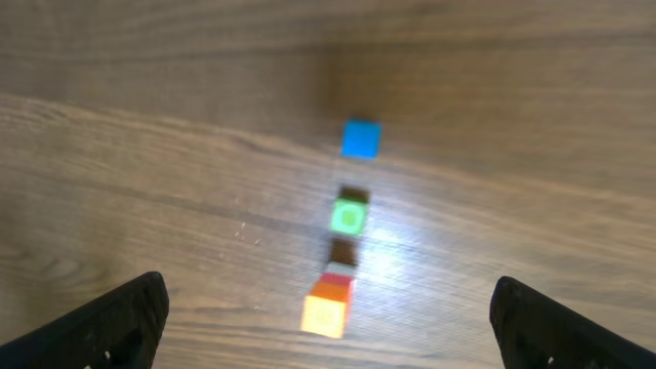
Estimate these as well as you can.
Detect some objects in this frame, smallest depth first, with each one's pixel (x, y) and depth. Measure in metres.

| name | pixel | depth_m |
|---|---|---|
| orange cube | [327, 305] | 0.225 |
| blue cube | [361, 140] | 0.259 |
| green cube | [349, 216] | 0.264 |

